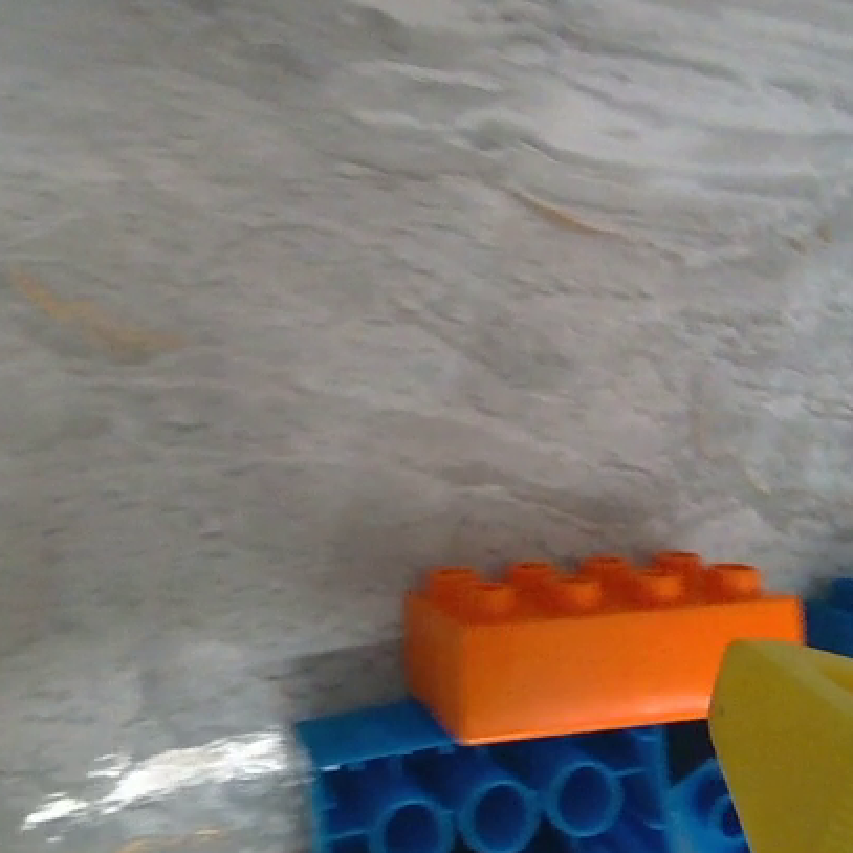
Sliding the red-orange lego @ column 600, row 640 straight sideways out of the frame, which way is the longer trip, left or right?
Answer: left
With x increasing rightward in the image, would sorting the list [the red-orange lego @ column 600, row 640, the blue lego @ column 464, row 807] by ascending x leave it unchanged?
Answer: no
